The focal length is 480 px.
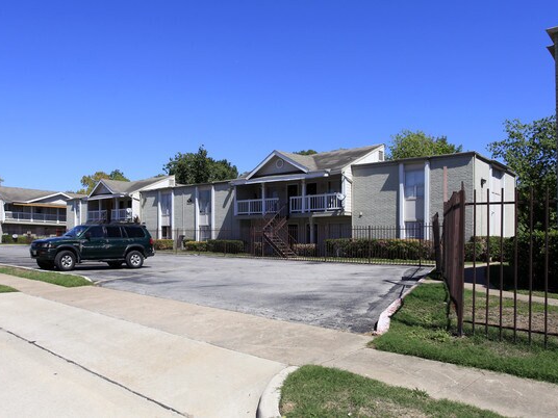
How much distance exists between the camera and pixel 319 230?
34194 millimetres

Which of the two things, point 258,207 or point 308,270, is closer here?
point 308,270

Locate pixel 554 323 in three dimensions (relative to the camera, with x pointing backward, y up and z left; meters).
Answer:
(-7.65, -1.82, -4.36)

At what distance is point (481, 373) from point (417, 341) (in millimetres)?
1328

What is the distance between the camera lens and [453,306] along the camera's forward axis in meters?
9.44

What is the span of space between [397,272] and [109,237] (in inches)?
442

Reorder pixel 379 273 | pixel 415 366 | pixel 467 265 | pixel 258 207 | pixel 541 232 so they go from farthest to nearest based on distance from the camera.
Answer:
pixel 258 207 > pixel 467 265 > pixel 379 273 > pixel 541 232 > pixel 415 366

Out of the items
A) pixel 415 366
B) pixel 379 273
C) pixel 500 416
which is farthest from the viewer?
pixel 379 273

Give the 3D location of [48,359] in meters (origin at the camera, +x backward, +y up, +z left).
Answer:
(-6.66, -2.08, 3.18)

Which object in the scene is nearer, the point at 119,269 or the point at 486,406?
the point at 486,406

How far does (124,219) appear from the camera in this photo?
50.4 m

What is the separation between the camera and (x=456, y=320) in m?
8.10

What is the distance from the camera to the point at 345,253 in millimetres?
28930

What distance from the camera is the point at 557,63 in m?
13.5

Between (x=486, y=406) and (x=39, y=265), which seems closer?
(x=486, y=406)

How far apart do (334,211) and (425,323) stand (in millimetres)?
23492

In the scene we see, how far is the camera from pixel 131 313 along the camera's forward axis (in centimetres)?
971

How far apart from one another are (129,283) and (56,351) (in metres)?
7.81

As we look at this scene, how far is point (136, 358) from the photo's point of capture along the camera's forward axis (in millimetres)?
6633

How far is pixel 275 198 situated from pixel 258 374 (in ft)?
101

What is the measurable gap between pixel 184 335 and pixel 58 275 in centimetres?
997

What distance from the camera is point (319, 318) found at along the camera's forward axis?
29.0 feet

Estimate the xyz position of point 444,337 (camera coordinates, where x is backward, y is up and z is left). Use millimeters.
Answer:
(-6946, -1849, -2374)
